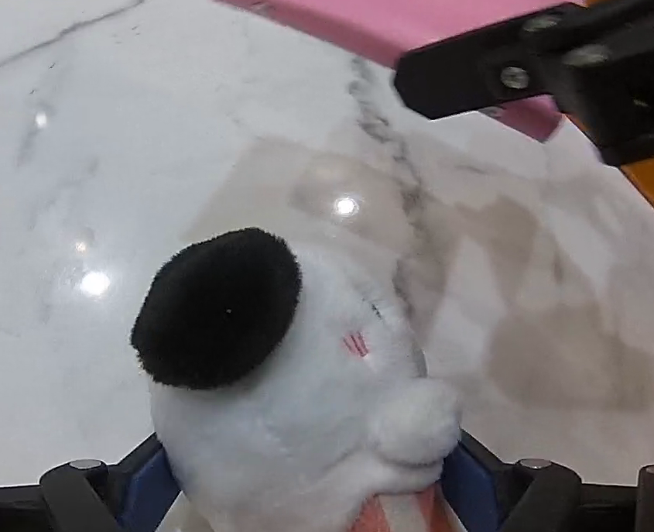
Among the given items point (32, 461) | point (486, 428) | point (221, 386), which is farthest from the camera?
point (486, 428)

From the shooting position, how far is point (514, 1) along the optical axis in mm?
155

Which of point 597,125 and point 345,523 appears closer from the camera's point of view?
point 597,125

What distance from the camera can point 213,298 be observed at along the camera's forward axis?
3.86 inches

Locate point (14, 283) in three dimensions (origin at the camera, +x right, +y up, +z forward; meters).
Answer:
(-0.122, -0.005, 0.203)

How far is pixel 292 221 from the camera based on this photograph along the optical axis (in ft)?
0.82

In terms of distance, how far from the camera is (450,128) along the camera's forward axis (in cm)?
31.2

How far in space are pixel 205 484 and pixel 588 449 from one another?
0.17m

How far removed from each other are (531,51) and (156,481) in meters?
0.12

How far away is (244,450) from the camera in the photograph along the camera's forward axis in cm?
10.6

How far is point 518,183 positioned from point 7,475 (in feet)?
0.90

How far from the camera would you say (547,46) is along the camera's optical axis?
0.10 m

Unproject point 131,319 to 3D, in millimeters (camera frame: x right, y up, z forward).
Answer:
(-72, -19, 206)

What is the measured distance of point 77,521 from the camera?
0.08 metres

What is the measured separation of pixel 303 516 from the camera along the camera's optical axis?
0.11 metres

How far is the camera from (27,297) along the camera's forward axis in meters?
0.20

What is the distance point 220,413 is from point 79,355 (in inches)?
4.33

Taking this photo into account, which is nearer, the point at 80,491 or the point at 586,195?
the point at 80,491

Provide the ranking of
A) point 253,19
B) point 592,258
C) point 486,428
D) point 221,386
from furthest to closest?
1. point 253,19
2. point 592,258
3. point 486,428
4. point 221,386

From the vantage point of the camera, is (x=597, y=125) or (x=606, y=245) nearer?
(x=597, y=125)

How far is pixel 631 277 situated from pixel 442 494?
0.21 meters

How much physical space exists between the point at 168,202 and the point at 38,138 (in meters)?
0.08

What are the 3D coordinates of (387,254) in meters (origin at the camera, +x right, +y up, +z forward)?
(0.026, 0.005, 0.248)
